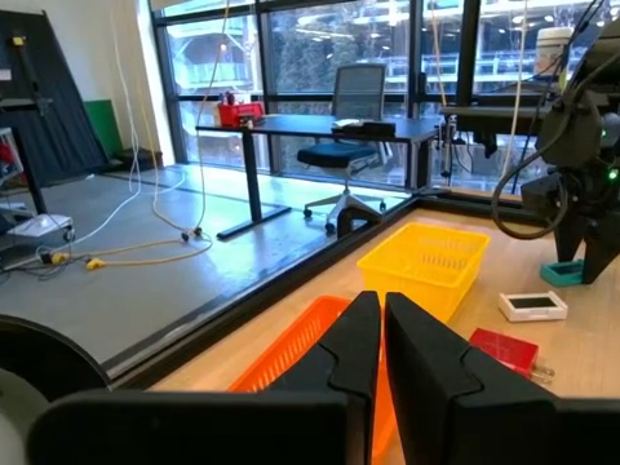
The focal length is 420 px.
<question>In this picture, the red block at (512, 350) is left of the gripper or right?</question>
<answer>right</answer>
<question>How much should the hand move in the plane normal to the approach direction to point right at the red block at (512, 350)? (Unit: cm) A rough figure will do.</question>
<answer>right 14 centimeters, down 16 centimeters</answer>
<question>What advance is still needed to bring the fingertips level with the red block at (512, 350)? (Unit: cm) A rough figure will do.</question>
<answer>approximately 21 centimeters</answer>
